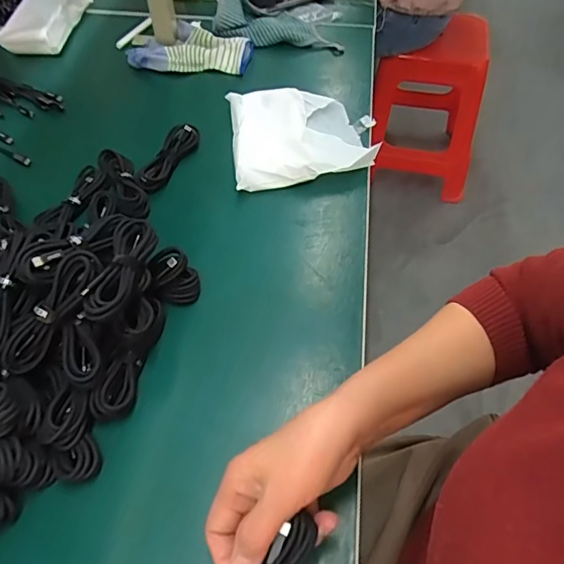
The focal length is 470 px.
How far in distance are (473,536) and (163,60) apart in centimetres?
71.1

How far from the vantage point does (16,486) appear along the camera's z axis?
0.36 meters

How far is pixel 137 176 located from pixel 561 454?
19.69 inches

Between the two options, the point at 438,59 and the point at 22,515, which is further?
the point at 438,59

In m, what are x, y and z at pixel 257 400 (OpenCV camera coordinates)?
(-0.021, 0.104, 0.419)

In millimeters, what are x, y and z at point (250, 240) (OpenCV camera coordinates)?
(-34, -46, 529)

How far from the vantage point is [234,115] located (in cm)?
62.7

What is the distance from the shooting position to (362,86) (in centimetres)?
68.6

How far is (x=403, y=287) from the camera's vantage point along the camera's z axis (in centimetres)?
148.0

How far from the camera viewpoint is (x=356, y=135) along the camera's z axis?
0.62 meters

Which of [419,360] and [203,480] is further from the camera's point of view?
[203,480]

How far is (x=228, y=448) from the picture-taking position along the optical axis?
40.0 cm

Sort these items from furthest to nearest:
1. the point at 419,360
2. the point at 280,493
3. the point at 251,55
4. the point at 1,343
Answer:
the point at 251,55 > the point at 1,343 > the point at 419,360 > the point at 280,493

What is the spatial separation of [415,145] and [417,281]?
818 mm

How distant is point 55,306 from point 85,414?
9.1 cm

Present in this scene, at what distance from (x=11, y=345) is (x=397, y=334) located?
1214 mm

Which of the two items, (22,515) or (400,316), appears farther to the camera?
(400,316)

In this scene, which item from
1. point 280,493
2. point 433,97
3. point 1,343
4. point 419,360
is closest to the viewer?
point 280,493

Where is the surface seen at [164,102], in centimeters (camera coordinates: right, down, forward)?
(-17.5, -26.8, 70.3)

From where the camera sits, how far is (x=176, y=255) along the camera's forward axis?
461 millimetres

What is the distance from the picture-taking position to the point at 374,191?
1601 mm

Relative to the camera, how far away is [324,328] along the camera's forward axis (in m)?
0.45

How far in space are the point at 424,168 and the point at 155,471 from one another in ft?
4.73
